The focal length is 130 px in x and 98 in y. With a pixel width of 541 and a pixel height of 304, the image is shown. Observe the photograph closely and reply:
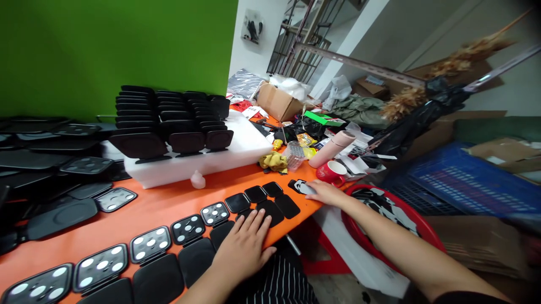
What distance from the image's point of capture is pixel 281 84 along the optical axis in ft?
2.49

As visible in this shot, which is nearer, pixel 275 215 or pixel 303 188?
pixel 275 215

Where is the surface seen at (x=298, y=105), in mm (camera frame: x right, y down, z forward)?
(143, -352, 765)

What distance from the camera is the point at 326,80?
6.162 ft

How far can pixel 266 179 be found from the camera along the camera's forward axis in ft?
1.53

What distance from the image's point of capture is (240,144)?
0.40 m

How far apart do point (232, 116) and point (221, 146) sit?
0.867 feet

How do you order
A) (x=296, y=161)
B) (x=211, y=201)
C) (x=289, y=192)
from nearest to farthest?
(x=211, y=201) → (x=289, y=192) → (x=296, y=161)

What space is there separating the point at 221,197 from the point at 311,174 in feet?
1.18

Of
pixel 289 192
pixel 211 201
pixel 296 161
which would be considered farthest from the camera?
pixel 296 161

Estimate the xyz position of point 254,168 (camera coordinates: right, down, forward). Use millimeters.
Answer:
(-70, 86, 497)

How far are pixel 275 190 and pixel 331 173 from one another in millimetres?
223

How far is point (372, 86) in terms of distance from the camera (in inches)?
72.39

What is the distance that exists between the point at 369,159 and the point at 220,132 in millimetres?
721

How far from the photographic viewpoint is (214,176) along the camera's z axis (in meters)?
0.41

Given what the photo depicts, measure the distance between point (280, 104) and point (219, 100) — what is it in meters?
0.46

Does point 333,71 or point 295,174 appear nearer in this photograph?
point 295,174

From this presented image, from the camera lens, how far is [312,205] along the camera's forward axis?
1.412 ft

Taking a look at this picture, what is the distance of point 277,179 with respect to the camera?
48.0 centimetres

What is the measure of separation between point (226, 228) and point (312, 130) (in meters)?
0.63

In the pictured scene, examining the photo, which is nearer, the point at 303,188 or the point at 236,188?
the point at 236,188

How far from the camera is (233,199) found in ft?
1.24

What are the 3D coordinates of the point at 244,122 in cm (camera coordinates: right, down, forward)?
(-11.0, -14.1, 50.1)
